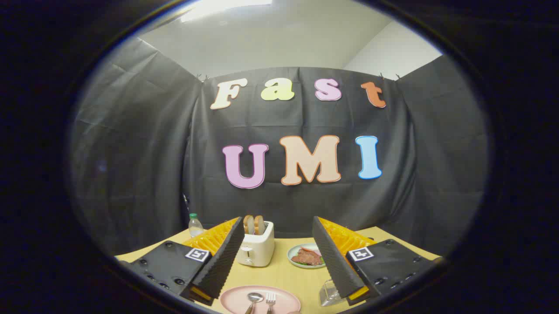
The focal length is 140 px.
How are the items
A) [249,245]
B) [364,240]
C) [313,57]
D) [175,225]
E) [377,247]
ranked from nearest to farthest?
1. [377,247]
2. [364,240]
3. [249,245]
4. [175,225]
5. [313,57]

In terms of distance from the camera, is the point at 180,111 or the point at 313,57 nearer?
the point at 180,111

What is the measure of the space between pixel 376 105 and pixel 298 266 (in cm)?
111.7

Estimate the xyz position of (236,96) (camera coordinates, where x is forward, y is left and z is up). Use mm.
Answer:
(836, 310, 519)

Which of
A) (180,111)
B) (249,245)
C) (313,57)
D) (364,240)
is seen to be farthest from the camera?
(313,57)

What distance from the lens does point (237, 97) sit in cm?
83.4

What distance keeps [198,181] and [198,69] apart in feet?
4.442

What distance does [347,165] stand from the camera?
0.740 meters

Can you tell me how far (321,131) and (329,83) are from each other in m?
0.436

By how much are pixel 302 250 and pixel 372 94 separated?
1160 millimetres

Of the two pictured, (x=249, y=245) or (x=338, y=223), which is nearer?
(x=249, y=245)

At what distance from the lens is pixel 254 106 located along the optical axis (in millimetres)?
815

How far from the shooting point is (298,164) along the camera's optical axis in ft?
2.517

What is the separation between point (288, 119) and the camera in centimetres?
78.9

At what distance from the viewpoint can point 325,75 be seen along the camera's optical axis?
79.7 centimetres

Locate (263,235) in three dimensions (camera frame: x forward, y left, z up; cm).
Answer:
(43.1, 6.6, -29.0)

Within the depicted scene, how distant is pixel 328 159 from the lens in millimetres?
754

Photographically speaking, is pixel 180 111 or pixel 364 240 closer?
pixel 364 240

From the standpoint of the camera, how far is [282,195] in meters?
0.763

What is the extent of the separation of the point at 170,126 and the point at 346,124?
113.4 centimetres

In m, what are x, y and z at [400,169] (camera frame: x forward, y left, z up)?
(0.669, -0.742, -0.048)

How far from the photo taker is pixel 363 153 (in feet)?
2.401

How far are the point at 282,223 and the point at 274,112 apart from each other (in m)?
0.740
